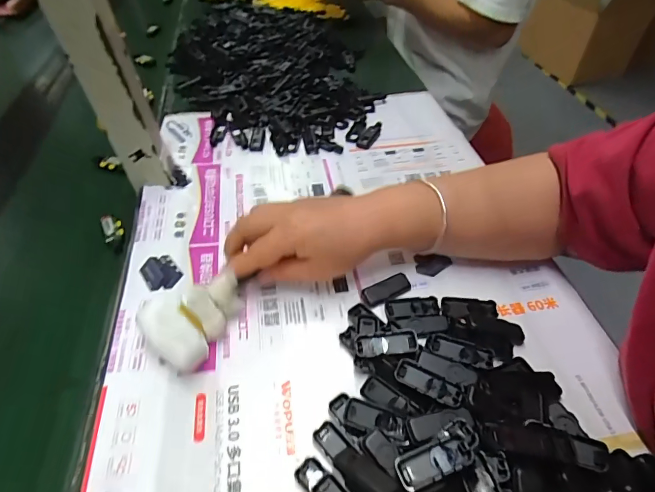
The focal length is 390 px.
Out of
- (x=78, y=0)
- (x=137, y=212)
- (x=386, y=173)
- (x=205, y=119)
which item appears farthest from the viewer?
(x=205, y=119)

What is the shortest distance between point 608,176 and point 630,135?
3.5cm

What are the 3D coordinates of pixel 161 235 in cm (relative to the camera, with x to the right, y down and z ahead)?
(-16.7, -1.1, 39.5)

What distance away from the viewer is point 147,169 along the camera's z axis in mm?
418

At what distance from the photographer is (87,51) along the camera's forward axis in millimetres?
325

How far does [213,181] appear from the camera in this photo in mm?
454

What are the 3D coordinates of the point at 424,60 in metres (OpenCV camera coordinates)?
(0.211, -0.405, 0.861)

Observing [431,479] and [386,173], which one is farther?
[386,173]

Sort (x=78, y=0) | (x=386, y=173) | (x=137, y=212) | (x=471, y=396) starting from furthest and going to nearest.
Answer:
(x=386, y=173), (x=137, y=212), (x=78, y=0), (x=471, y=396)

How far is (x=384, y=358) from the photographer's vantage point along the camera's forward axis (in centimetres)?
29.1

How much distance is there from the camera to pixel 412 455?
9.45 inches

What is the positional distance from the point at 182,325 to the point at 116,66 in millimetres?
231

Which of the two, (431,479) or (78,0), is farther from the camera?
(78,0)

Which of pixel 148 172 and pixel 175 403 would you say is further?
pixel 148 172

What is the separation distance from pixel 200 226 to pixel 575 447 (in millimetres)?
361

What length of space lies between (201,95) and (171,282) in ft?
1.15

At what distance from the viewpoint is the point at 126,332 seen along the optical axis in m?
0.32

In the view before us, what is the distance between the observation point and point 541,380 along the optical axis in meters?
0.28

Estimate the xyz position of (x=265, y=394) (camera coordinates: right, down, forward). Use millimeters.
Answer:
(-46, 110, 289)

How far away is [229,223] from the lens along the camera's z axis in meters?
0.41

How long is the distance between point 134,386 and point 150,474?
2.54 inches

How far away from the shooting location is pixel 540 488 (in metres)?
0.23

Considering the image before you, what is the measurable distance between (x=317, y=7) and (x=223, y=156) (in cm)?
58.8
